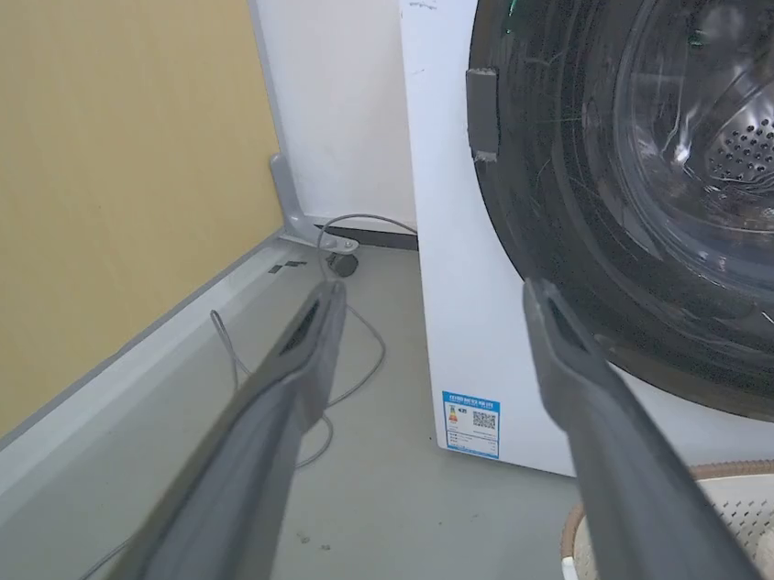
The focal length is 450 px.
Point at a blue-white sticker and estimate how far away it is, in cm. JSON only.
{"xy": [469, 412], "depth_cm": 53.0}
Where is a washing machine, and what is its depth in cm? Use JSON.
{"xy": [723, 122], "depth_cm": 33.2}
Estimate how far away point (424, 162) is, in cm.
37.1
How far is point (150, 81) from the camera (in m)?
0.70
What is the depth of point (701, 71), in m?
0.31
